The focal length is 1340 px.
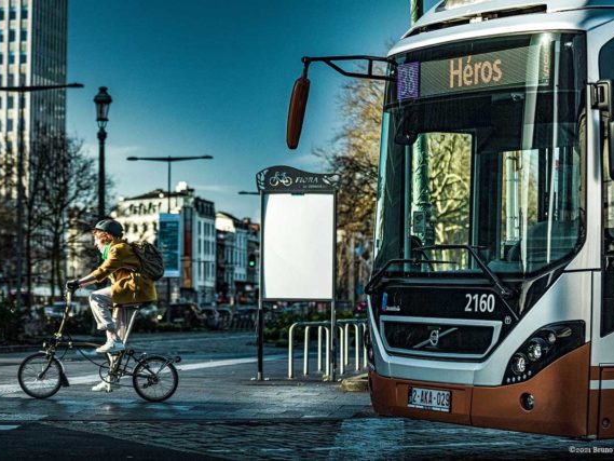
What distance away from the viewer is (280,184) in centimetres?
1838

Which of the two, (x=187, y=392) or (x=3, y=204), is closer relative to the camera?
(x=187, y=392)

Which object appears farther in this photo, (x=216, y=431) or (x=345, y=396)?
(x=345, y=396)

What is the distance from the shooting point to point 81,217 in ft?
204

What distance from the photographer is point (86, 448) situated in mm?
10578

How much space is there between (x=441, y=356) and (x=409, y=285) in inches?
24.5

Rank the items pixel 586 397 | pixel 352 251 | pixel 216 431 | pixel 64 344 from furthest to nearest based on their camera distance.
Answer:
pixel 352 251 → pixel 64 344 → pixel 216 431 → pixel 586 397

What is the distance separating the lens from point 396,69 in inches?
410

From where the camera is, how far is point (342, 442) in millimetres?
11357

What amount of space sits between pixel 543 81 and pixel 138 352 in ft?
24.5

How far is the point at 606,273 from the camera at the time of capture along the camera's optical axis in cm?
906

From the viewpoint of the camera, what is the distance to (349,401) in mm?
15450

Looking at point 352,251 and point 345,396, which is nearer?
point 345,396

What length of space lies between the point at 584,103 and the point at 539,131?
1.20 ft

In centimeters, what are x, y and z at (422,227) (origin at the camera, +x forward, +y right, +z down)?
(997, 86, -2)

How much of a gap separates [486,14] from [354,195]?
135 feet

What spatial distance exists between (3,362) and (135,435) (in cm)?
1333

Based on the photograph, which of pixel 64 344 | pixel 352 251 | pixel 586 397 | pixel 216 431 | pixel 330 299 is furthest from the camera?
pixel 352 251

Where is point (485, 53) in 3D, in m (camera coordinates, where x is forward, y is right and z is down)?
(9.75, 1.30, -1.29)

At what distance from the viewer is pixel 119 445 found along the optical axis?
1086 cm

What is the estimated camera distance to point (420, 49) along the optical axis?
1024 cm

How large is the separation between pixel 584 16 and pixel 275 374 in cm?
1224

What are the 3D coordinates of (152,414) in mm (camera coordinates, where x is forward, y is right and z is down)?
(13740, -1582, 1881)
